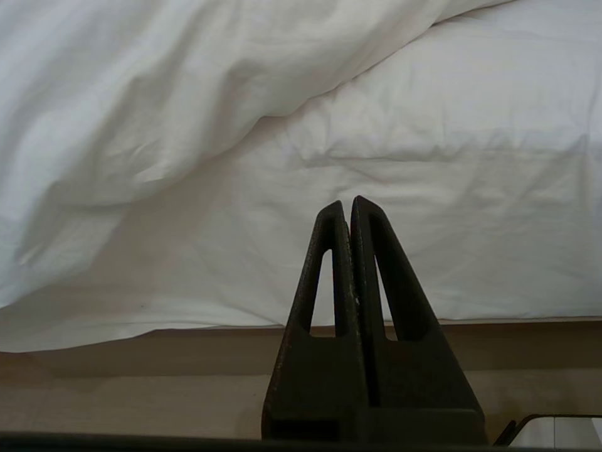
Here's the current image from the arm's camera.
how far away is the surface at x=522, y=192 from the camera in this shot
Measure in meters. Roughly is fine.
In camera coordinates, the surface at x=522, y=192 has a depth of 0.37 meters.

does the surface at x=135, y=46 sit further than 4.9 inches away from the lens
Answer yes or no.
yes

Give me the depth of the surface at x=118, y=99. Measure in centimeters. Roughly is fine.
The surface at x=118, y=99 sits 26 centimeters from the camera.

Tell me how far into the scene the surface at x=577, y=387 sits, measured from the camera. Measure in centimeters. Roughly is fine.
From the lens, the surface at x=577, y=387 is about 70 centimeters away.

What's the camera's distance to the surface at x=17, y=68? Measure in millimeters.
Looking through the camera, the surface at x=17, y=68 is about 246 millimeters away.

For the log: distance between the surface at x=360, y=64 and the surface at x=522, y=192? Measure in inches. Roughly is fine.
The 3D distance between the surface at x=360, y=64 and the surface at x=522, y=192 comes to 7 inches.

